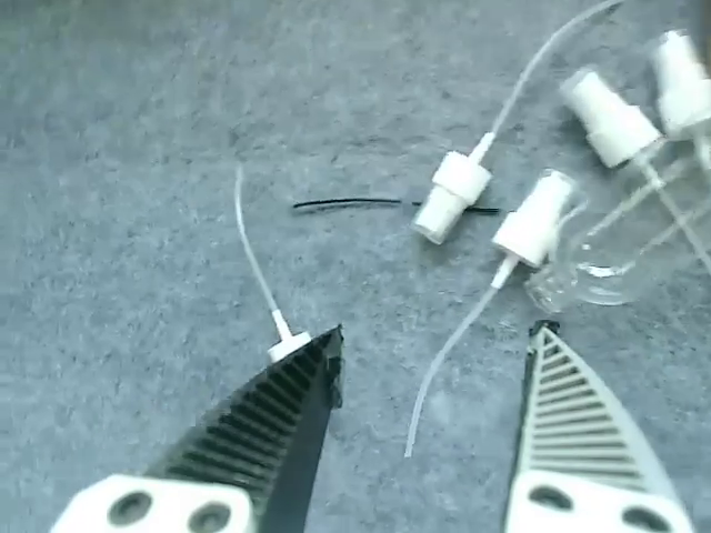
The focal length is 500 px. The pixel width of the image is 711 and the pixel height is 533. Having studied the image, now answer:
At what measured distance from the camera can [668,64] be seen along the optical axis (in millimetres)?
201

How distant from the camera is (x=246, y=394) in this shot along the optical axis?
4.06 inches

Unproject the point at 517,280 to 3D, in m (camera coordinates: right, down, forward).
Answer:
(0.075, 0.007, 0.231)

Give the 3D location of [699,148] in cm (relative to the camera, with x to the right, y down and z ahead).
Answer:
(14.4, -4.9, 20.9)

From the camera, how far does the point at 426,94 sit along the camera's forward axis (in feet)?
0.824

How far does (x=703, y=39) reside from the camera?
20.9 centimetres

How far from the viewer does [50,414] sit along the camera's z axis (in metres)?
0.325

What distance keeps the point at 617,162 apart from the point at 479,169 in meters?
0.057

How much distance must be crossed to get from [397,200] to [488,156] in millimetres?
48

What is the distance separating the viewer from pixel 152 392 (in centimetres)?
29.9

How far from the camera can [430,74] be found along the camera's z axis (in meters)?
0.251

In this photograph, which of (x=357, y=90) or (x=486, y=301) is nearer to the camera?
(x=486, y=301)

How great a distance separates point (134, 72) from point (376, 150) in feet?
0.565

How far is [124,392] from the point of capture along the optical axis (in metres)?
0.305

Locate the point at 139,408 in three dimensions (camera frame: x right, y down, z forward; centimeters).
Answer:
(-12.9, 8.5, 30.1)

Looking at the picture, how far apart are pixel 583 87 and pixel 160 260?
0.242 meters

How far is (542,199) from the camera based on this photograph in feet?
0.715

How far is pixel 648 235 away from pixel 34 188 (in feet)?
1.201

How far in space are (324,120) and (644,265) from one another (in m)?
0.169

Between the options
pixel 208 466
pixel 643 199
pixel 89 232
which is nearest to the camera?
pixel 208 466

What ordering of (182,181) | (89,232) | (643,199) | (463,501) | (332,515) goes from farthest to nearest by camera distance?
(89,232) → (182,181) → (332,515) → (463,501) → (643,199)

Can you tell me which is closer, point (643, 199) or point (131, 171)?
point (643, 199)

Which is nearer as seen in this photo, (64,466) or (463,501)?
(463,501)
